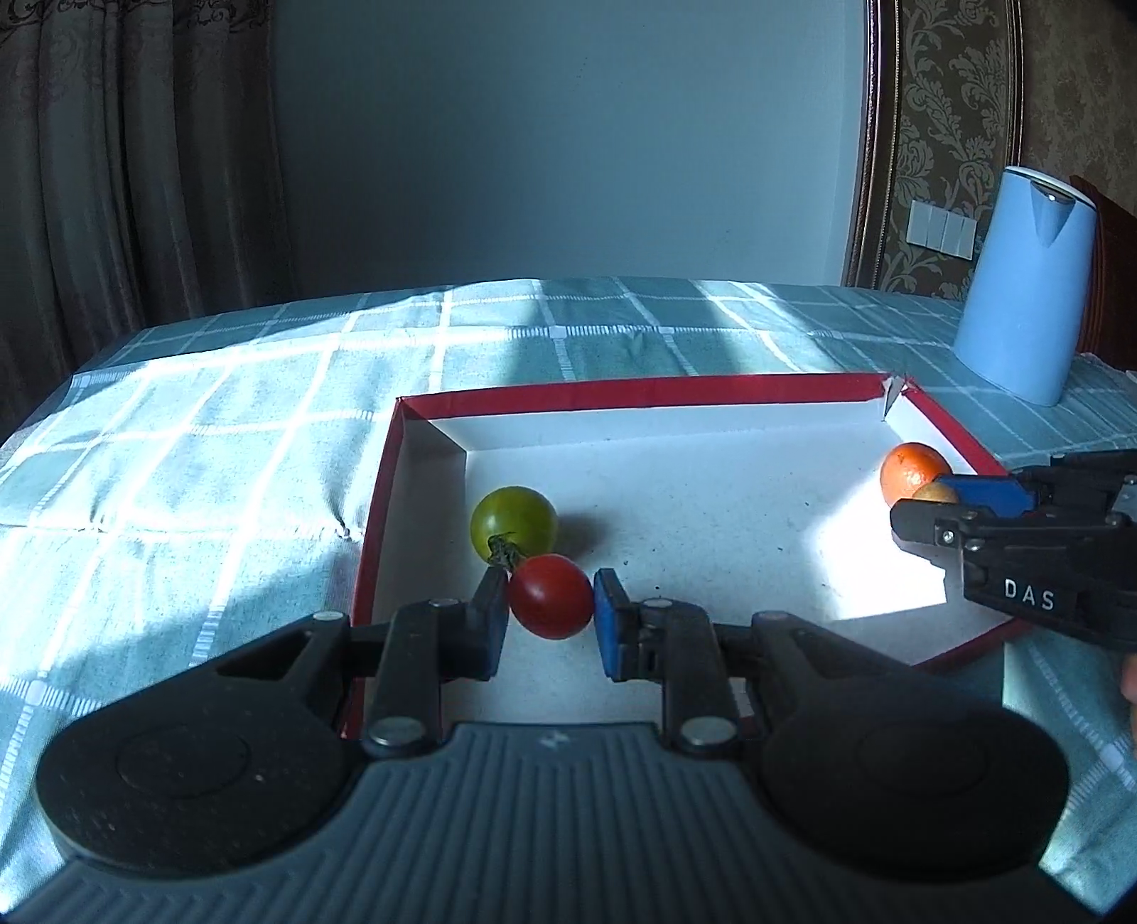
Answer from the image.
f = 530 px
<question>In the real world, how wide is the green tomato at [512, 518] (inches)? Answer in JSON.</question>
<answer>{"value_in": 1.3}</answer>
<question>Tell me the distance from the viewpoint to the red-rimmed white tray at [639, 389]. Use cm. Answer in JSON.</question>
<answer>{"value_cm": 28.2}</answer>
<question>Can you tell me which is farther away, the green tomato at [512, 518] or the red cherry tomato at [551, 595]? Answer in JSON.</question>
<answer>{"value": "green tomato"}</answer>
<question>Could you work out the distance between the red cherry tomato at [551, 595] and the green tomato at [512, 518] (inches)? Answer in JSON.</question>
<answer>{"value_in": 2.4}</answer>
